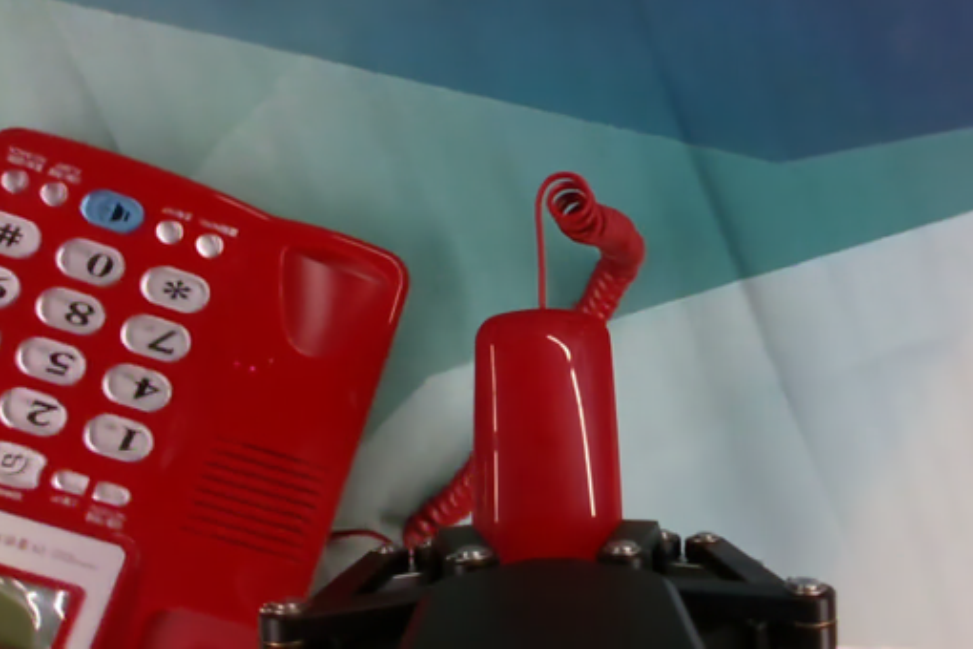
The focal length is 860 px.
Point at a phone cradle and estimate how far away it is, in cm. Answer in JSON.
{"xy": [317, 375], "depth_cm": 31.8}
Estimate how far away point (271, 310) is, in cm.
31.6
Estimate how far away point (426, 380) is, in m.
0.353
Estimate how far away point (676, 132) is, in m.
0.354
